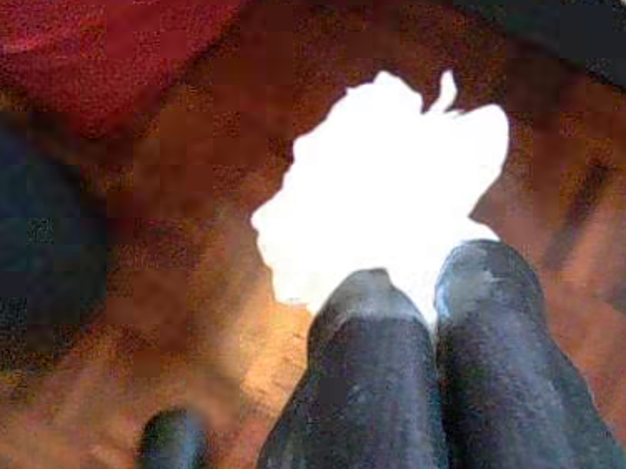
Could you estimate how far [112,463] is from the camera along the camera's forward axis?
67.3cm

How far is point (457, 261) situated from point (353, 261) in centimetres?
1.9

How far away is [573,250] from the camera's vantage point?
617 millimetres

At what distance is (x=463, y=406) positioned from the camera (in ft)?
0.198

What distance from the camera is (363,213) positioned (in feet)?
0.327

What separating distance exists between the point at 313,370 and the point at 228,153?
63.5 centimetres

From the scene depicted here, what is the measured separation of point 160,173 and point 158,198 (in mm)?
26

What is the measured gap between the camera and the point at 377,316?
2.72 inches

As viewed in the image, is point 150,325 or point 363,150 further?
point 150,325

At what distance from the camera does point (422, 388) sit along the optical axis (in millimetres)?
59

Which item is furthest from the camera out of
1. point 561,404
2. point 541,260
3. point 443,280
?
point 541,260

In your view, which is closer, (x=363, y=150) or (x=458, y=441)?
(x=458, y=441)

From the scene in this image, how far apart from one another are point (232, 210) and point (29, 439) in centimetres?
30.2

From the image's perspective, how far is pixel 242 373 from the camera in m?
0.652

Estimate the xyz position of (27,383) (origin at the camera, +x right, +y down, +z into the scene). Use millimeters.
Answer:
(-283, 149, 692)

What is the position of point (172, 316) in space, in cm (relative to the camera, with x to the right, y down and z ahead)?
(-14.0, 8.2, 67.7)

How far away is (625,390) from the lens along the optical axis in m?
0.594

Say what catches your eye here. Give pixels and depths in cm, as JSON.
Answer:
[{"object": "crumpled white paper", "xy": [388, 188], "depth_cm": 10.1}]
